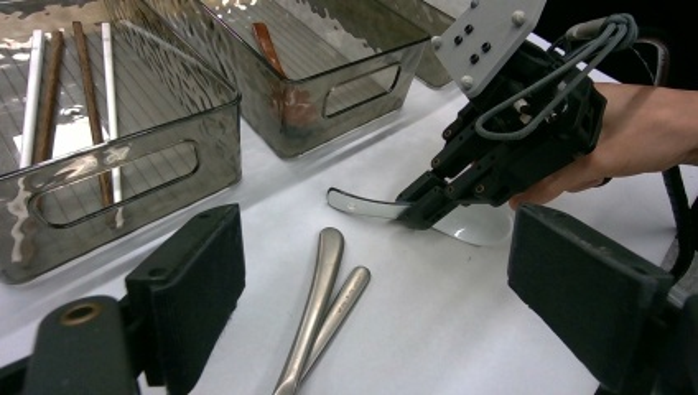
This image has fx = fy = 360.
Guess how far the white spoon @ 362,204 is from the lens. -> 269 mm
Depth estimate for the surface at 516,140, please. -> 202 mm
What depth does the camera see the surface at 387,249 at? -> 260 mm
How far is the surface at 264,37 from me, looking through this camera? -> 379 mm
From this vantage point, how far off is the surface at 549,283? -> 83 mm
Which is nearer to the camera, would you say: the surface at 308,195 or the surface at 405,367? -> the surface at 405,367
